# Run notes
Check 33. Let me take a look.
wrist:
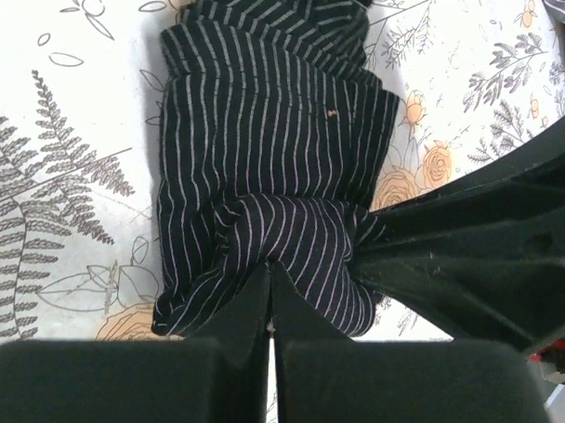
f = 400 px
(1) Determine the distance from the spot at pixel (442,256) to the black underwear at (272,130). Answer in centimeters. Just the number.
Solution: 8.1
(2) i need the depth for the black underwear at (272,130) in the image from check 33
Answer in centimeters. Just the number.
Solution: 16.0
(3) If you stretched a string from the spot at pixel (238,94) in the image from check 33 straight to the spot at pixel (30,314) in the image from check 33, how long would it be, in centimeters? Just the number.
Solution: 10.5
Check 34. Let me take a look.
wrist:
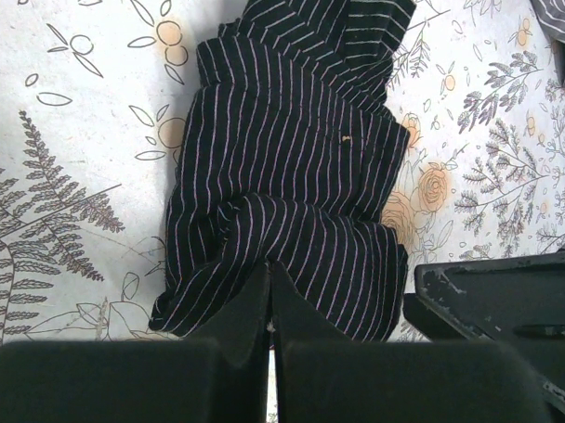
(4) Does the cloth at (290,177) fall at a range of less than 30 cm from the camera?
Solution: Yes.
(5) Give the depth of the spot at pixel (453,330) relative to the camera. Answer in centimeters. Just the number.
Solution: 14.5
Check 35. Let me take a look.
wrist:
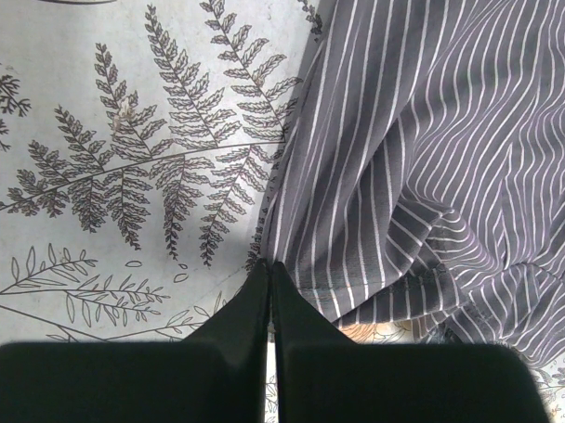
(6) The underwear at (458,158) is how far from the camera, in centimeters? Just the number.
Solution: 17.7
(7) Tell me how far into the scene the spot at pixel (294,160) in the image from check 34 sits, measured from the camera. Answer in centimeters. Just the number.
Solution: 16.4
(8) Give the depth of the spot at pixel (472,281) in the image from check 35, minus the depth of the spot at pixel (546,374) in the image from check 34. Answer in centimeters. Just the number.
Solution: 6.5
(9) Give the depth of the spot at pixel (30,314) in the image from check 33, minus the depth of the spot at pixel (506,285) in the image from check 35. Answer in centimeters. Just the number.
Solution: -7.5
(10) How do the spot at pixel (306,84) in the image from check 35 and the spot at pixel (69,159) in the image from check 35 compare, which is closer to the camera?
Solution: spot at pixel (69,159) in the image from check 35
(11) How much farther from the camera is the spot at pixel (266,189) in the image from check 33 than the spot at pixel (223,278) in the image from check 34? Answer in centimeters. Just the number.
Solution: 2.2
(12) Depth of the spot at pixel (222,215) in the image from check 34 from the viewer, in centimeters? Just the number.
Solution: 14.7
